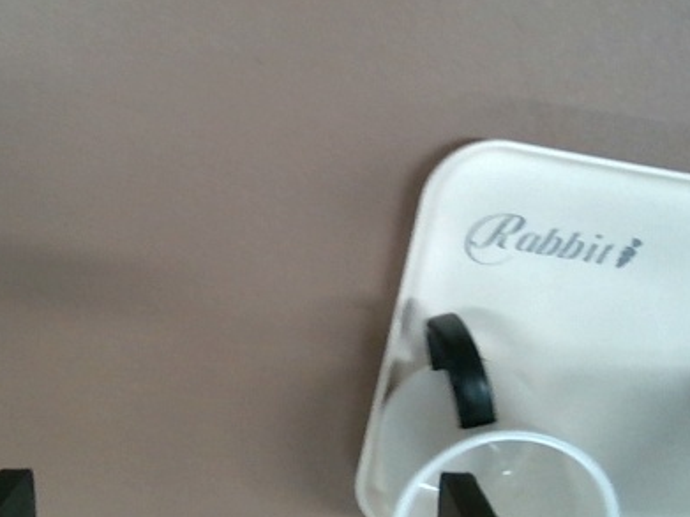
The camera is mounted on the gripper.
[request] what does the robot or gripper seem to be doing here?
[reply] it looks like it's picking up or putting down a white cup on a tray.
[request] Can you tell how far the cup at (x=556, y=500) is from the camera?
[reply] 339mm.
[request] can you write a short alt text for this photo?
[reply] a white cup with a black handle sits on a white tray on a brownish surface, with dark gripper tips at the bottom edge.
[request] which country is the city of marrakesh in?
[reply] morocco
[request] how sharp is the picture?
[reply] a bit soft and grainy
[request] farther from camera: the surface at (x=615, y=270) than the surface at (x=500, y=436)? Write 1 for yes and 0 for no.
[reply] 1
